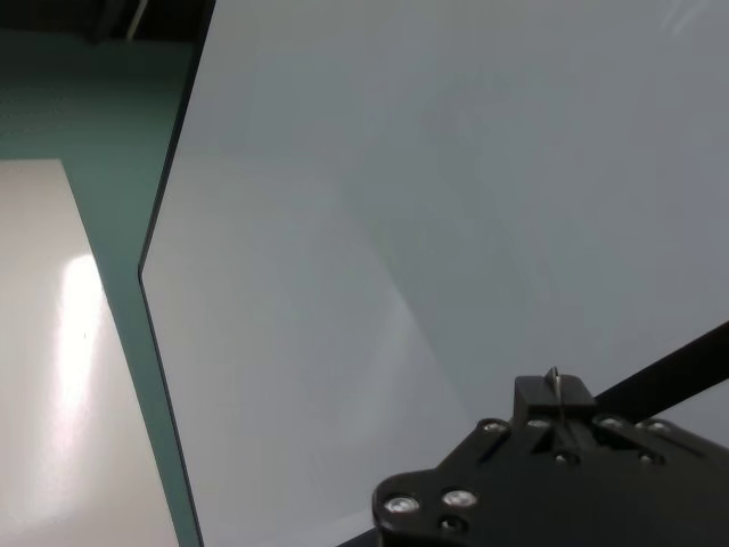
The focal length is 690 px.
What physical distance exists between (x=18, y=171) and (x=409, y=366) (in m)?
1.353

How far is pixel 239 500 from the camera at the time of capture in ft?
2.114

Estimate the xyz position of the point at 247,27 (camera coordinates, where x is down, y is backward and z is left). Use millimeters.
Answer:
(-197, -538, 98)

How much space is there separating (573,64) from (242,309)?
0.398 m

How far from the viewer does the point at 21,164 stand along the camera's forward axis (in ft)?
4.845

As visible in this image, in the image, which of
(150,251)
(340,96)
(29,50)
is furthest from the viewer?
(29,50)

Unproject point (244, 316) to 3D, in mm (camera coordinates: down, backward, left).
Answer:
(29, -599, 113)

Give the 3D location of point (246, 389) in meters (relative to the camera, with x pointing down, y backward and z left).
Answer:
(0.093, -0.607, 0.113)

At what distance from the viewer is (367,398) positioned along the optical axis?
429mm

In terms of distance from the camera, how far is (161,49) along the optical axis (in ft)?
6.925

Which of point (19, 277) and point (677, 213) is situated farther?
point (19, 277)

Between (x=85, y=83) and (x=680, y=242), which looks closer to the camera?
(x=680, y=242)

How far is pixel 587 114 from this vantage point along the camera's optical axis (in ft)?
0.885

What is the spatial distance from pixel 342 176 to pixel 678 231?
233 mm

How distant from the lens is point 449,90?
337mm

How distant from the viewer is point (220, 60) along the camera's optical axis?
0.592 meters

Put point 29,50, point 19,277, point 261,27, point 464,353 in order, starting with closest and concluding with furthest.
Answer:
point 464,353, point 261,27, point 19,277, point 29,50

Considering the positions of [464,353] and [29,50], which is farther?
[29,50]

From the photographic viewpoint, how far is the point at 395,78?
0.375 metres

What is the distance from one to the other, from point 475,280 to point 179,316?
0.518 m

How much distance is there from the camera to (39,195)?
145.2cm

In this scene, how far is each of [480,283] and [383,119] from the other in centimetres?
11.8

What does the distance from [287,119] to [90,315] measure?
97.9cm
